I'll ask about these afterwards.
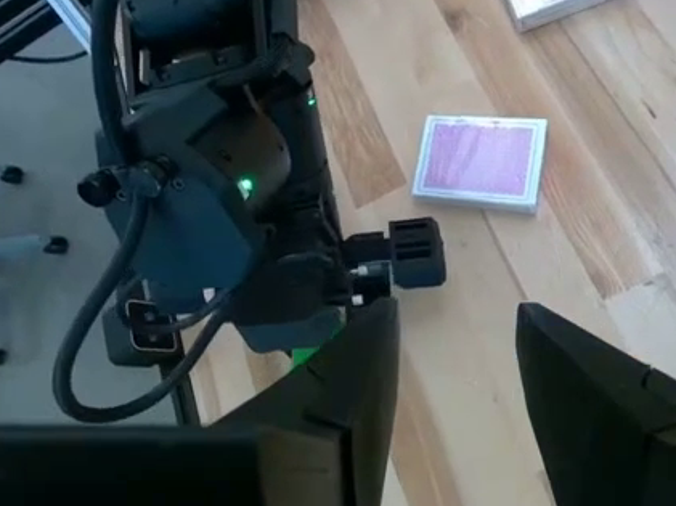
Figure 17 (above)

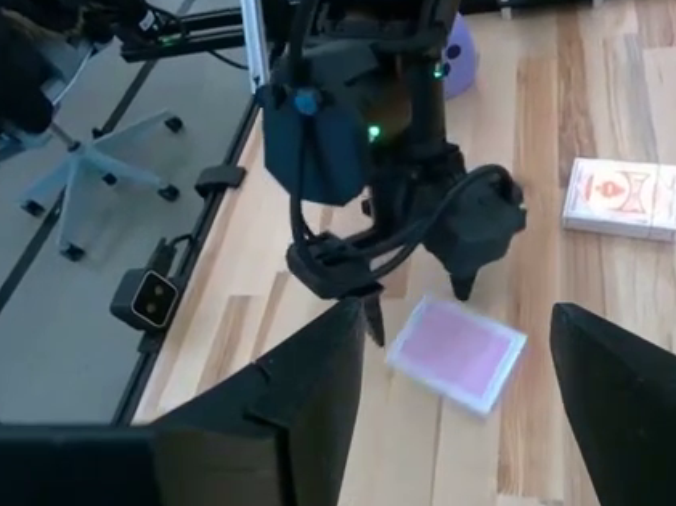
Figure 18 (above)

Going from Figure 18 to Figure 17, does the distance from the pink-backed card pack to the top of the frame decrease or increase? Decrease.
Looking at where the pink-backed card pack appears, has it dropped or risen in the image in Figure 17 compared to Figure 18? Risen.
